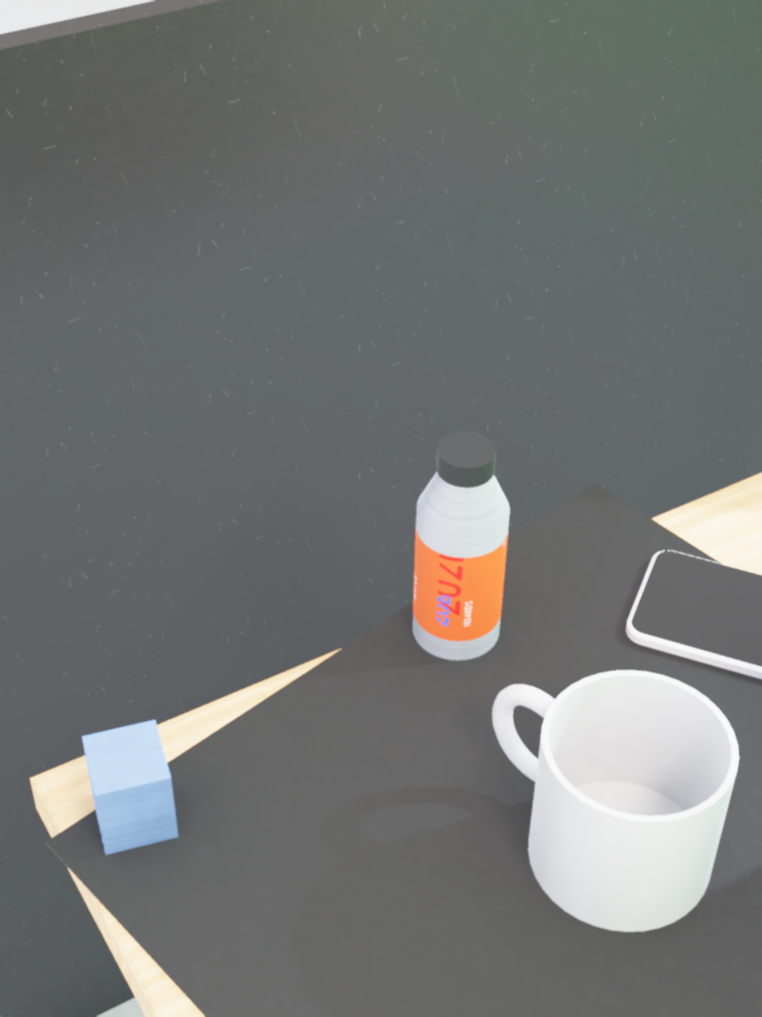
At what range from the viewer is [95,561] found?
1140 millimetres

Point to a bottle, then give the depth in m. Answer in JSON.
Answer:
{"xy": [460, 550], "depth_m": 0.796}

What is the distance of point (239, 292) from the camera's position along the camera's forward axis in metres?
1.063

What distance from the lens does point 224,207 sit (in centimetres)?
101.5

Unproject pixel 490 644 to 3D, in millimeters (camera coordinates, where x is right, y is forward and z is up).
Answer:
(61, 854, -75)

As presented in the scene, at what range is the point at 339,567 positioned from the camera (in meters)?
1.289

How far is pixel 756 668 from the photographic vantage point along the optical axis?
2.748ft

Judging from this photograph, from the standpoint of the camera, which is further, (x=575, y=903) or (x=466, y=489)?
(x=466, y=489)

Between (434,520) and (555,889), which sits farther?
(434,520)

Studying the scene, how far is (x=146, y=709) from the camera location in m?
1.266

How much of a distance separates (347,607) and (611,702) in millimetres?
599

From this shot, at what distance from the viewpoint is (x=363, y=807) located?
0.773m

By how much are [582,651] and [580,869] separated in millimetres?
177

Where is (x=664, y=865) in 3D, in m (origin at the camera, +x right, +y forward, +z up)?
(0.127, 0.688, -0.160)

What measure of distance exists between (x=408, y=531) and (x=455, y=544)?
1.688 feet

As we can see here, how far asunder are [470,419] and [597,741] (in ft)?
1.775

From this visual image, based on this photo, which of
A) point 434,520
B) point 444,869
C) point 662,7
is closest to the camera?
point 444,869

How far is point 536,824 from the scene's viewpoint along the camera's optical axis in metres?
0.727
